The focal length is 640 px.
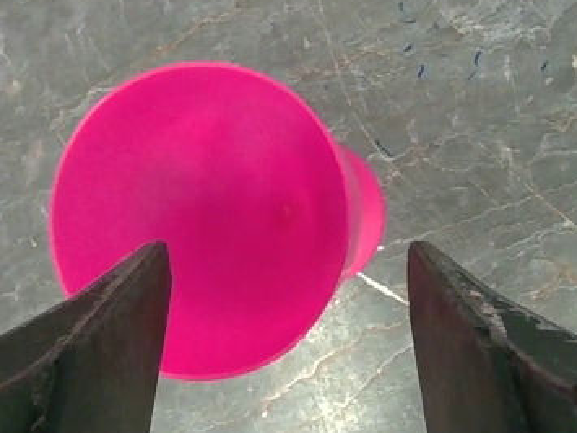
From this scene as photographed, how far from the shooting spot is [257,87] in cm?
17.0

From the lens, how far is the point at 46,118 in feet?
1.177

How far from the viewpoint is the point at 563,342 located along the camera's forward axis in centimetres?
8.9

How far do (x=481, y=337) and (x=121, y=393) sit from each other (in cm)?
5.9

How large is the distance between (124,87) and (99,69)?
0.649ft

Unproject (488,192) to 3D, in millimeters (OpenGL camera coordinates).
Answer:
(97, 12, -306)

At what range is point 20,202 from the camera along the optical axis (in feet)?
1.189

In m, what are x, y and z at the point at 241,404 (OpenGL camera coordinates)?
(-0.024, -0.096, -0.335)

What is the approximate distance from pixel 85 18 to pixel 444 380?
0.313 meters

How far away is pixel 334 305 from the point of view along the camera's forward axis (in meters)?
0.325

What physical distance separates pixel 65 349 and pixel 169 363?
0.283 ft

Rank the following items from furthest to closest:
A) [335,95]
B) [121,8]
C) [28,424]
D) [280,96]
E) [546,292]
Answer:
[121,8] > [335,95] > [546,292] > [280,96] > [28,424]

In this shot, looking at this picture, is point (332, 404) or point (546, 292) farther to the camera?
point (332, 404)

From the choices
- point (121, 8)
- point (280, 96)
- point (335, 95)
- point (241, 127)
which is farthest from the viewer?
point (121, 8)

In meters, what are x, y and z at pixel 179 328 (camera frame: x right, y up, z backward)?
(-0.032, -0.033, -0.190)

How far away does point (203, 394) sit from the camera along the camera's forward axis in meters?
0.339

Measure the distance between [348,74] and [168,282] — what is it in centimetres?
20.3

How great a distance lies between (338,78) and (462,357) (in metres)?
0.241

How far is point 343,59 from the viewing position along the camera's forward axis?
32.1 centimetres

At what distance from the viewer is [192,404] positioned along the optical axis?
0.341m

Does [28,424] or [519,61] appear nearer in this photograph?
[28,424]

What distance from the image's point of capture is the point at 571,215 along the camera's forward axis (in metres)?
0.298

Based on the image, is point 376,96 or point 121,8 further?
point 121,8
